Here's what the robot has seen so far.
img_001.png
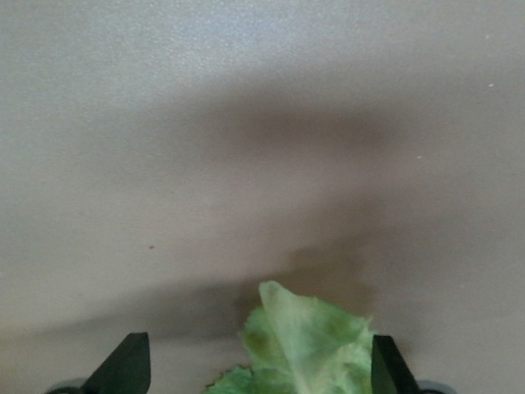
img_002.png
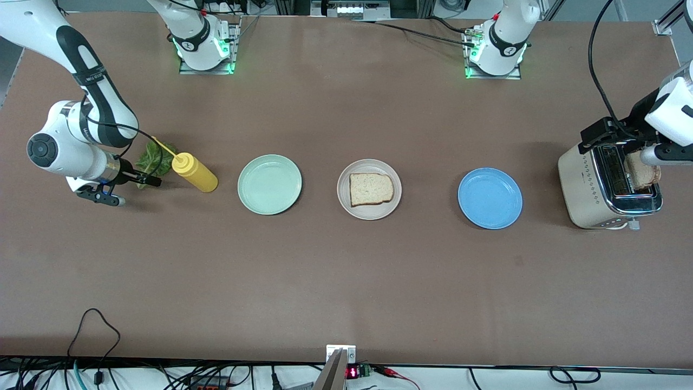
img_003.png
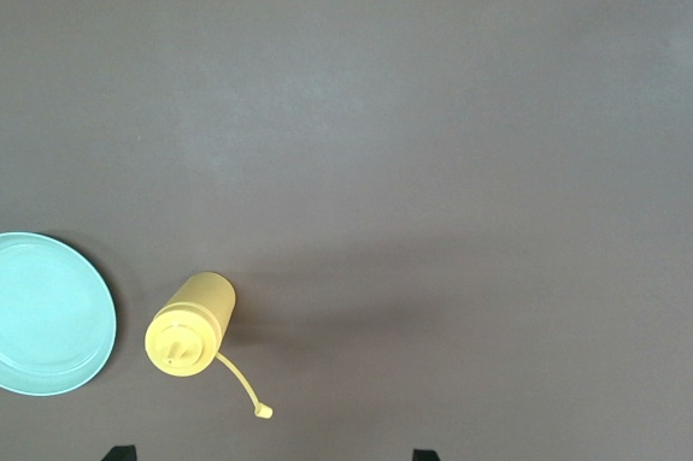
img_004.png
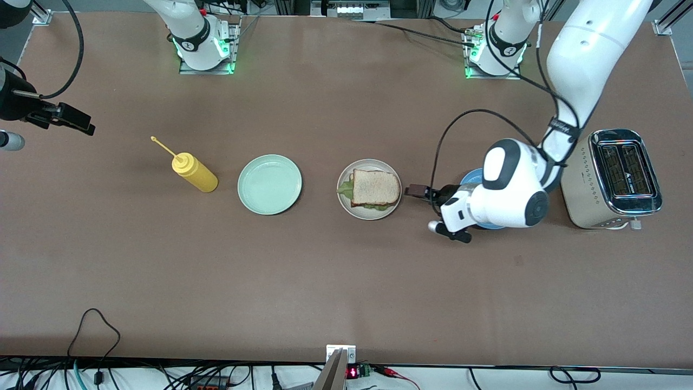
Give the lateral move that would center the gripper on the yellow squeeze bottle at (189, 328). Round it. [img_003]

My estimate is 9 centimetres to the left.

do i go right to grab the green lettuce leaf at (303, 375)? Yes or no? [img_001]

yes

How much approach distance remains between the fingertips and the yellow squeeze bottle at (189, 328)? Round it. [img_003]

24 centimetres forward.

